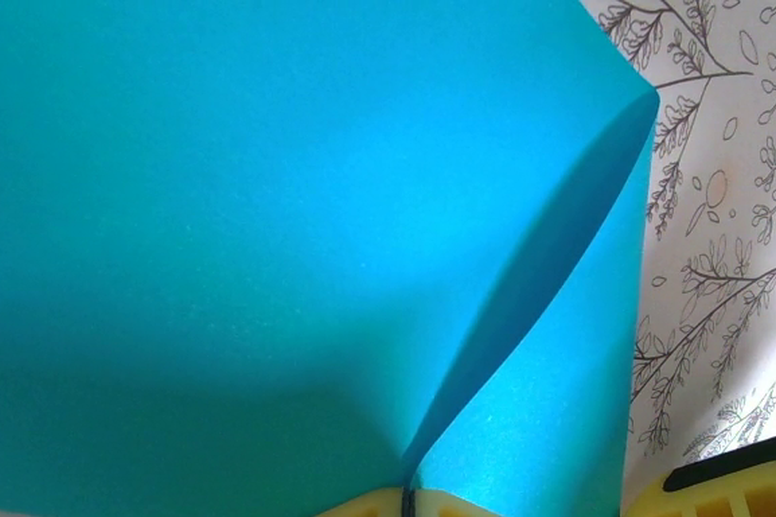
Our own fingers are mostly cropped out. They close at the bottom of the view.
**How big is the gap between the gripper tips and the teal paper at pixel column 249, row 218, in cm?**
5.9

